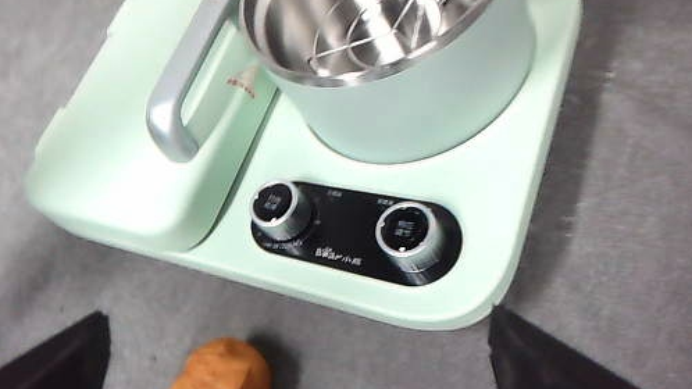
Compared with the fingertips, the chrome handle near column 171, row 136 sits off to the side by 79 mm left.
Measured along the approach axis, the fingertips are short of the chrome handle near column 171, row 136 by 269 mm.
